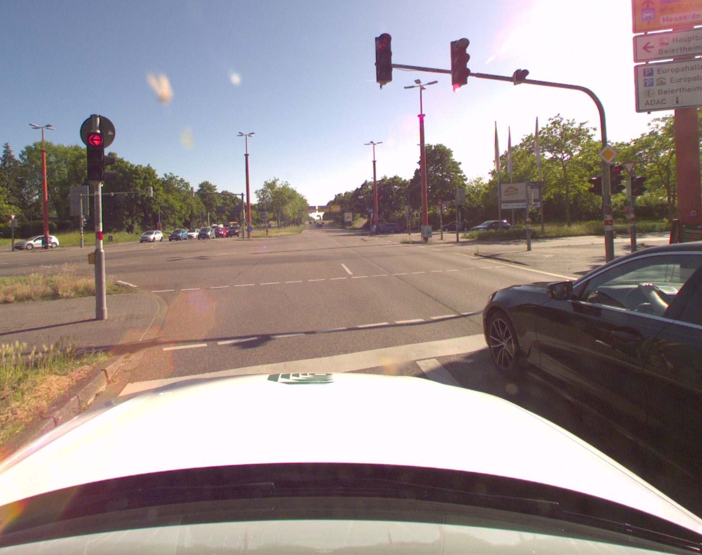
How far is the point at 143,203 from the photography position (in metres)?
60.4

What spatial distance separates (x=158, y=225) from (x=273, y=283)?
6553 cm

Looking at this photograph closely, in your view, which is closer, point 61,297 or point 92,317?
point 92,317

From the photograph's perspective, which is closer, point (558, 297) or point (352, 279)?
point (558, 297)

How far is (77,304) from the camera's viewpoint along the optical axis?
25.5ft

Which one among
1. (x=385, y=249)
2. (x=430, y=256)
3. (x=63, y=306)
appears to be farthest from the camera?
(x=385, y=249)

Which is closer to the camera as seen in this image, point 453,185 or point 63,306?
point 63,306

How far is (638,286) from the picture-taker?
3242 mm

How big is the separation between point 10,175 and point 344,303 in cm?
9231

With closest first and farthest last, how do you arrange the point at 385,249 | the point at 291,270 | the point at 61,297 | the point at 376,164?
1. the point at 61,297
2. the point at 291,270
3. the point at 385,249
4. the point at 376,164

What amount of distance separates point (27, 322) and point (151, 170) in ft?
208

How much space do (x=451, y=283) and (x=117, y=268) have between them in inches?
487

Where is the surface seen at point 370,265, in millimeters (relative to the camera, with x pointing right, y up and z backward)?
(626, 478, -14849)

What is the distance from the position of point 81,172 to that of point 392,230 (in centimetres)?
5931

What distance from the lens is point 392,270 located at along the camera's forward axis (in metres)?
13.6

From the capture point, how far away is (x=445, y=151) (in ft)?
214

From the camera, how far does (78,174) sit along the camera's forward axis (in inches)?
2653

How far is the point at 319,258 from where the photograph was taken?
1805 centimetres

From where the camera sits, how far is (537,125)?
34843mm

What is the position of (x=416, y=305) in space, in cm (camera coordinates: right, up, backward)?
(116, -48, -788)

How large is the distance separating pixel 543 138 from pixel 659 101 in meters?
32.0

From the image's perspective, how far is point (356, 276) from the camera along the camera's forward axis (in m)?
12.1

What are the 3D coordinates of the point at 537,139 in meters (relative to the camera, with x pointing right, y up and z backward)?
(15.58, 11.66, -35.00)
